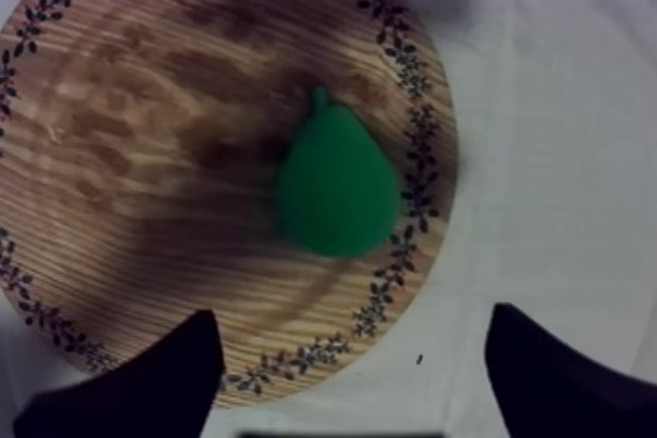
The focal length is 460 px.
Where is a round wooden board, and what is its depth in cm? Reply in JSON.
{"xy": [119, 163], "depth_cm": 22.5}
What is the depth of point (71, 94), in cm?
20.8
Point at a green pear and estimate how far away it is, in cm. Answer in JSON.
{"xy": [338, 186], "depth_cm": 20.8}
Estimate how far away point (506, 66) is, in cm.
27.3
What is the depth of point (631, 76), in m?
0.300
